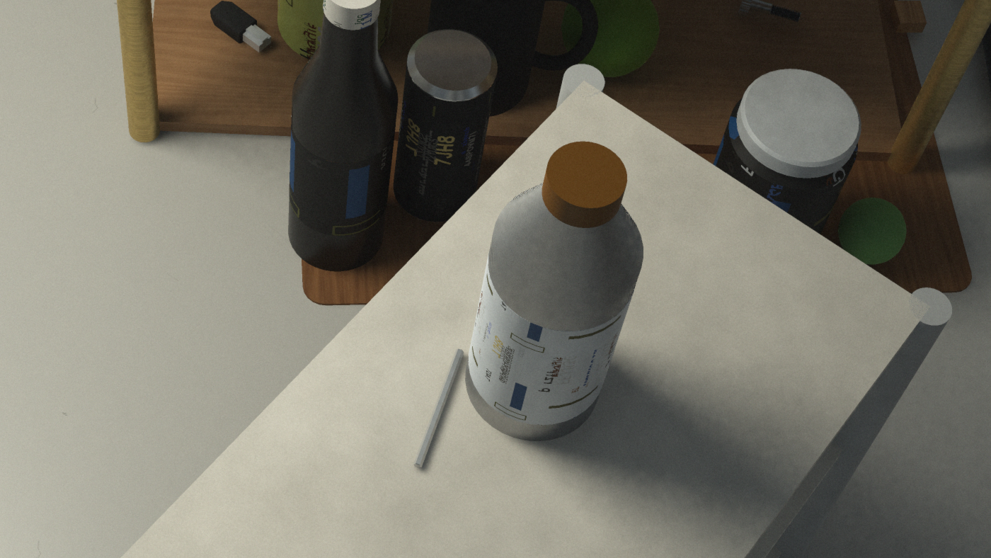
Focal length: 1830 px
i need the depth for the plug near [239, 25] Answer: ~120.6 centimeters
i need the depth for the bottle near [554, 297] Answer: ~69.3 centimeters
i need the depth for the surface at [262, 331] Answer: ~111.2 centimeters
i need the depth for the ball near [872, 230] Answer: ~115.4 centimeters
